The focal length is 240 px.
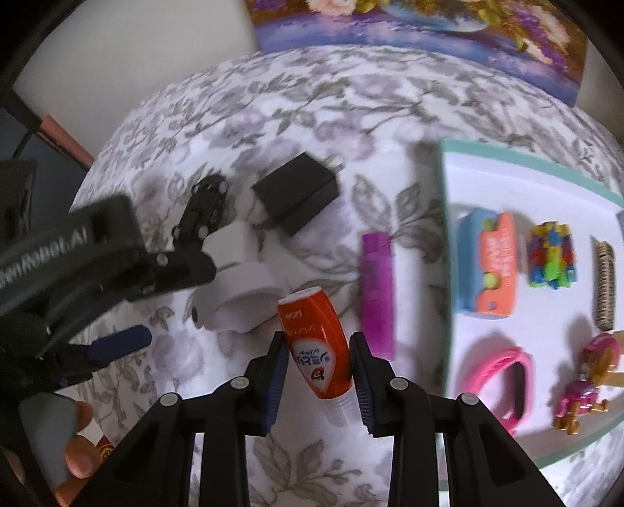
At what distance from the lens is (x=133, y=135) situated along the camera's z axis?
13.07 inches

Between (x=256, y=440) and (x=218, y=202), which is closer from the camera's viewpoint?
(x=256, y=440)

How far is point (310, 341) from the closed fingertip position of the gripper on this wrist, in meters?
0.031

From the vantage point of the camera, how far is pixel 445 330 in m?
0.132

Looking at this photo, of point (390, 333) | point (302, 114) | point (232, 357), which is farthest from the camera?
point (302, 114)

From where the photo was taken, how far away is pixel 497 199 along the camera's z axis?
14.1cm

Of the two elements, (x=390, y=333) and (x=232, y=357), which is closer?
(x=390, y=333)

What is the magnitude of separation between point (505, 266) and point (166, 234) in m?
0.283

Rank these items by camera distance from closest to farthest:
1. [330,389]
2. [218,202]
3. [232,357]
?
[330,389] → [232,357] → [218,202]

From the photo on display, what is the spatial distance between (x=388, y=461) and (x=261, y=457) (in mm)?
88

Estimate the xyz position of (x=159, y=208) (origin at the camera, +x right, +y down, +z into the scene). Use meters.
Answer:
(-0.178, -0.076, 0.222)

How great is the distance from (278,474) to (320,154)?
0.255 metres

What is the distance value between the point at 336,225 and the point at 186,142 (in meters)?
0.223

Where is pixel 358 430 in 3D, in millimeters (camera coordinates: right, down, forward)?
(27, 98, 126)

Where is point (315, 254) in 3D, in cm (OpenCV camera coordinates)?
(0.0, -1.4, 16.4)

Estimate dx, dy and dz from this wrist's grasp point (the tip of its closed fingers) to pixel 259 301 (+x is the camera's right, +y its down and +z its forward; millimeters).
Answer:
(-35, -20, 12)

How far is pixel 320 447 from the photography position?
12.7 cm

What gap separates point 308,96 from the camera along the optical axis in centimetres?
21.2

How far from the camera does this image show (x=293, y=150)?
0.197 metres

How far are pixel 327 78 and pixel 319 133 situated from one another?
4.52 inches

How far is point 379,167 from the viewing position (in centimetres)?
17.2

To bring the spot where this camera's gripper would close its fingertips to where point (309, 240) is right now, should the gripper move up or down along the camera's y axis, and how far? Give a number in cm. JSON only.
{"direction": "up", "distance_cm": 6.1}

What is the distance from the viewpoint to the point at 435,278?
5.58 inches

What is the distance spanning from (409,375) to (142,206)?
1.077 ft

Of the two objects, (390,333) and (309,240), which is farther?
(309,240)

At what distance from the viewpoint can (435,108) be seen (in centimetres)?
17.8

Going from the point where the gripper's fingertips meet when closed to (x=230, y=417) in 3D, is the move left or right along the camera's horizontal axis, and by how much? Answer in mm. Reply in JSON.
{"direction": "left", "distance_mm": 27}
